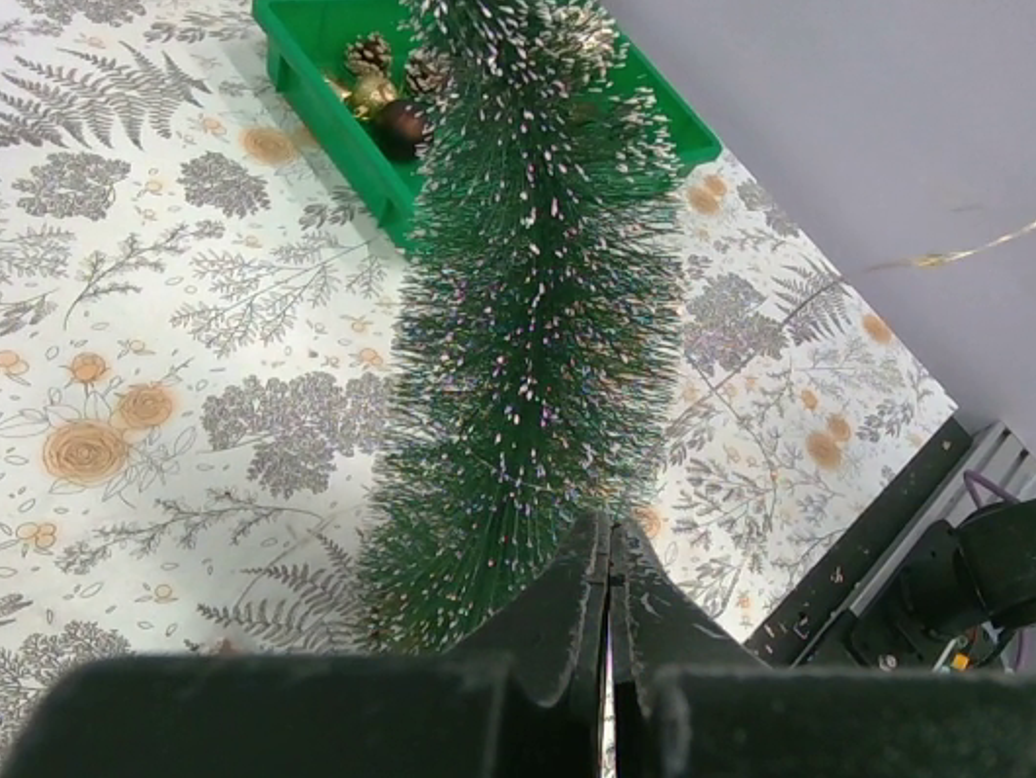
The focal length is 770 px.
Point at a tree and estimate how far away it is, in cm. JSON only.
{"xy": [542, 294], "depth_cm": 21.3}
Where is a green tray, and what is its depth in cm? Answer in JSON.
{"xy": [307, 24], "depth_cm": 61.3}
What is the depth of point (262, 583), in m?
0.43
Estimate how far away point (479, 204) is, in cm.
20.5
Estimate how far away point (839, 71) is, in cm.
81.8
